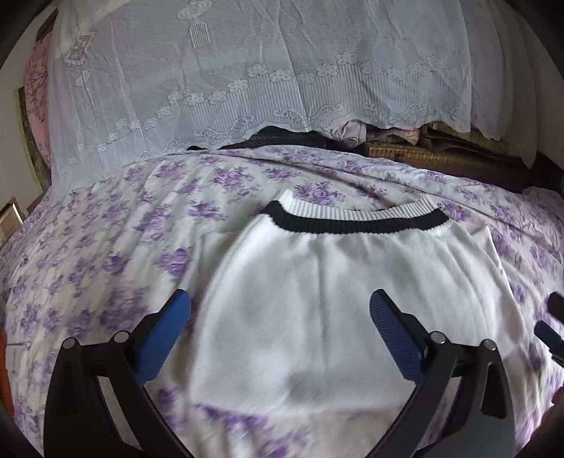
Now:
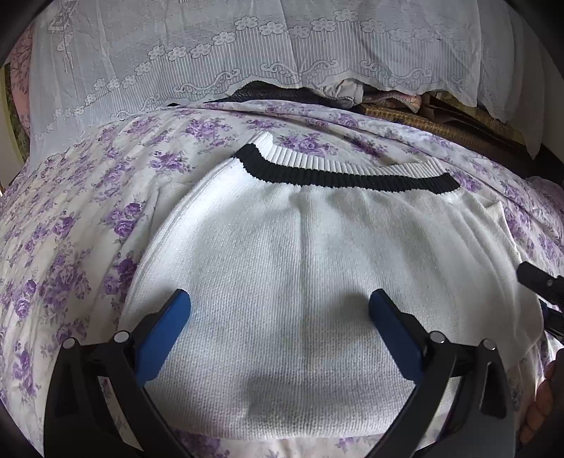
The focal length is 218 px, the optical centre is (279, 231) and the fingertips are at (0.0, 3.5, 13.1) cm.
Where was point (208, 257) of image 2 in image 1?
[254, 293]
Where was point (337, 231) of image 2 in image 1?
[344, 270]
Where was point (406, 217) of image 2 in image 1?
[396, 255]
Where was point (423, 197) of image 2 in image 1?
[414, 235]
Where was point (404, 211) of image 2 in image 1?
[395, 250]
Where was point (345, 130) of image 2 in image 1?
[351, 177]
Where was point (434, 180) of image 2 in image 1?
[426, 217]
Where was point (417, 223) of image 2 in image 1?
[405, 259]
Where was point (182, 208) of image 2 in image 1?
[230, 257]
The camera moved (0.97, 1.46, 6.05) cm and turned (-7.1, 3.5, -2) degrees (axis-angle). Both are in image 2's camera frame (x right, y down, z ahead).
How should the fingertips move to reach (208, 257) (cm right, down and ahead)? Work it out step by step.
In image 1: (254, 293)
Lens distortion: small
Without the rotation = (254, 293) rotated by (7.1, -3.5, 2) degrees = (240, 264)
Disparity in x = 240 - 208 = 32 px
Pixels from centre = 240 - 279 = -39 px
Depth = (focal length * move right - pixels from centre * move ahead) / disparity = (218 * 0.97 - (-39) * 6.05) / 32 = (211.46 - (-235.95)) / 32 = 447.41 / 32 = 14.0 cm
Right of the camera ~ -4.8 cm
Down from the camera ~ 1.7 cm
Offset = (right, down, depth) - fingertips = (-4.8, 1.7, 14.0) - (0.0, 3.5, 13.1) = (-4.8, -1.8, 0.9) cm
Would closing now pinch that exact spot? maybe
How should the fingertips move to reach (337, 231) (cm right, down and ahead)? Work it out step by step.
In image 1: (344, 270)
Lens distortion: too large to triangulate
Estimated depth ~ 15.6 cm
Right of the camera = (x - centre x) * depth / focal length = (337 - 279) * 15.6 / 218 = 4.2 cm
Down from the camera = (y - centre y) * depth / focal length = (231 - 231) * 15.6 / 218 = 0.0 cm
Offset = (right, down, depth) - fingertips = (4.2, 0.0, 15.6) - (0.0, 3.5, 13.1) = (4.2, -3.5, 2.5) cm
Would closing now pinch that exact spot? no
